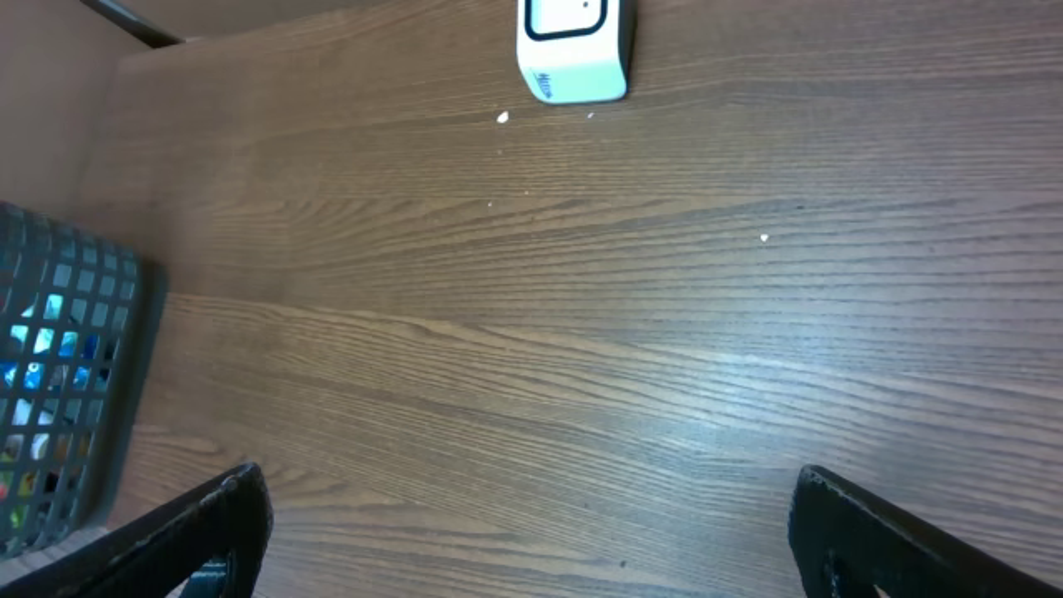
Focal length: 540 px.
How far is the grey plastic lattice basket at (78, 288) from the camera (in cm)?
62.0
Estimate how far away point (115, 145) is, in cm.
83.3
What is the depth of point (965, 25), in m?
0.375
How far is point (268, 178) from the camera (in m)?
0.657
